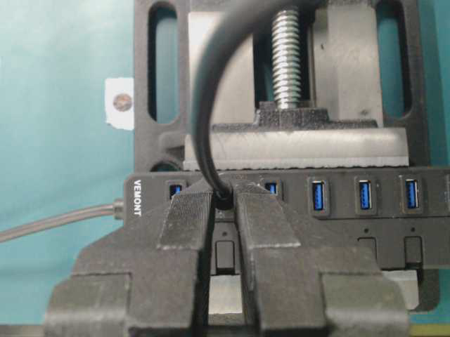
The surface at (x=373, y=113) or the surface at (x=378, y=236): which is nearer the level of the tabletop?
It's the surface at (x=373, y=113).

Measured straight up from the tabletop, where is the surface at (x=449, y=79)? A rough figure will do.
Its height is 0 millimeters.

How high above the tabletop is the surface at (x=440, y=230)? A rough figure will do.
Its height is 56 millimeters.

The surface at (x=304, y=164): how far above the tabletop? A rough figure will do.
Its height is 55 millimeters.

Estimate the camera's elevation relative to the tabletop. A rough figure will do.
The camera is at 258 millimeters.

